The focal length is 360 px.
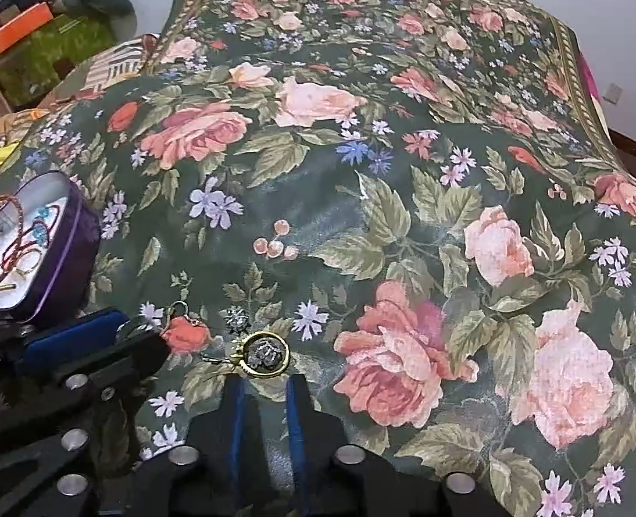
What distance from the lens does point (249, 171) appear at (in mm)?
162

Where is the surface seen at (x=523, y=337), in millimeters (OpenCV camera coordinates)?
(80, 27, 119)

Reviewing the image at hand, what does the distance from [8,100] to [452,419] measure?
1949 mm

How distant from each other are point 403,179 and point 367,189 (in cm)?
1.9

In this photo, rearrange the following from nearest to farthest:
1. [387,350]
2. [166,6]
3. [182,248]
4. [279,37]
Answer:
[387,350] → [182,248] → [279,37] → [166,6]

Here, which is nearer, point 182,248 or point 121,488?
point 121,488

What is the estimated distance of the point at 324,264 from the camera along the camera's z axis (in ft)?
0.492

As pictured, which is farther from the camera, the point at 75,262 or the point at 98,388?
the point at 75,262

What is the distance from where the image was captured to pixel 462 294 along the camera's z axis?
14.2 centimetres

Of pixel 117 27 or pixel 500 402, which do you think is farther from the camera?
pixel 117 27

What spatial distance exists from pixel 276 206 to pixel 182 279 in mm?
54

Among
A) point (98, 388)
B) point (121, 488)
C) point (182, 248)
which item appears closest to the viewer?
point (121, 488)

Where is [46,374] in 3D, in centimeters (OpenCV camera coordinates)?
(-10.5, 4.4, 10.5)

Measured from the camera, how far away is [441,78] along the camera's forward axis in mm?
323

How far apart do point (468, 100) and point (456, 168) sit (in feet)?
0.766

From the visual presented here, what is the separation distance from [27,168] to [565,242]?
1.207 ft

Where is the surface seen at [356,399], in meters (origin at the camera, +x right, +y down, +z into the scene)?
(0.016, 0.052, 0.128)

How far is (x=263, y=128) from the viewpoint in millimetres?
189

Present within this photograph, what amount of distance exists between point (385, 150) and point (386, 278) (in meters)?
0.062

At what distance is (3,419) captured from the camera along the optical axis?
64 mm

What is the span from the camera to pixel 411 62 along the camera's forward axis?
31.8 centimetres

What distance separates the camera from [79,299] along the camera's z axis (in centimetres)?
15.4

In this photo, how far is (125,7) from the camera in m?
1.157
